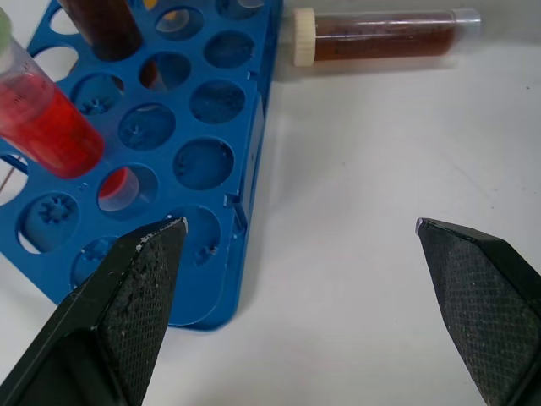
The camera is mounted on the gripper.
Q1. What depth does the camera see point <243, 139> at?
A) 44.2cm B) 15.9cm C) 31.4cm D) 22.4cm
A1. B) 15.9cm

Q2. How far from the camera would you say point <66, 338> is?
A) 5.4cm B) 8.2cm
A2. A) 5.4cm

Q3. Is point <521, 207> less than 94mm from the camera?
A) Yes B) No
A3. B) No

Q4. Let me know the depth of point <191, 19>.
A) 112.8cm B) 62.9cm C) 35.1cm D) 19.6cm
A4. D) 19.6cm

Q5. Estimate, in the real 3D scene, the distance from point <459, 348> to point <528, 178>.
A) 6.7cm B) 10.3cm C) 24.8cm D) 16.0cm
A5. D) 16.0cm

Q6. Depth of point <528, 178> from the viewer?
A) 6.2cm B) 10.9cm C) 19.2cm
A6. C) 19.2cm

